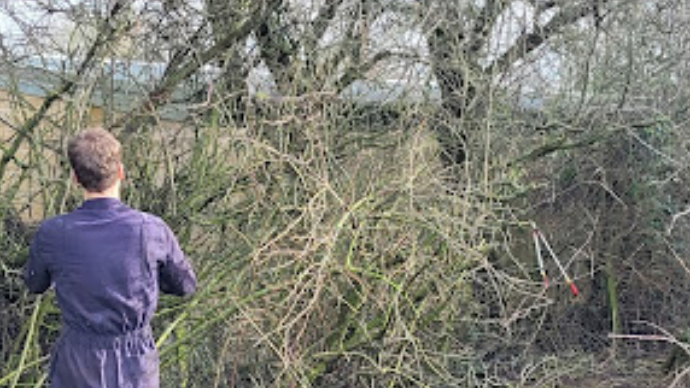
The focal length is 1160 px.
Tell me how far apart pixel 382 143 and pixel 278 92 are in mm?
692

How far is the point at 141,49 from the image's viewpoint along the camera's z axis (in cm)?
555

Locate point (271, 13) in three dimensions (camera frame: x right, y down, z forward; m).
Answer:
(-0.36, -0.89, 5.86)

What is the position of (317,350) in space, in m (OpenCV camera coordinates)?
(-0.13, 0.76, 5.61)

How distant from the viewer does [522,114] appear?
8.29m

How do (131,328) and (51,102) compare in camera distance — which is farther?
(51,102)

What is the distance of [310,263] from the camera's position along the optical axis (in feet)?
16.9

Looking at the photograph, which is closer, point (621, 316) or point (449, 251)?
point (449, 251)

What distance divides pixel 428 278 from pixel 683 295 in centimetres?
388

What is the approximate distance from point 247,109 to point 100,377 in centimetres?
180

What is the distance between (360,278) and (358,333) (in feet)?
1.35

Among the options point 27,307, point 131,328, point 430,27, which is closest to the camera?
point 131,328

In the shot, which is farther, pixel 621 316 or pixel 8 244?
pixel 621 316

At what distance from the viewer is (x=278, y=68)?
5961 millimetres

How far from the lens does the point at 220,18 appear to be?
580 cm

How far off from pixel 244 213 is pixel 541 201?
4.09 metres

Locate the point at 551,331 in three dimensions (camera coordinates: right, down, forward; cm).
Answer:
(164, 109, 907)

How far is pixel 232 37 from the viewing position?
5.65 m

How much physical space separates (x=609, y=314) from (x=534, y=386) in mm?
1932

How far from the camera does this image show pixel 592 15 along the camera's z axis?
8491 mm

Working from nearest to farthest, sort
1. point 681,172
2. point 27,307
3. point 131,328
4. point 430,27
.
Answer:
1. point 131,328
2. point 27,307
3. point 430,27
4. point 681,172

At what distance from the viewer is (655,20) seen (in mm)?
8556

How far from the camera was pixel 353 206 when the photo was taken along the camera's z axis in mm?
5241
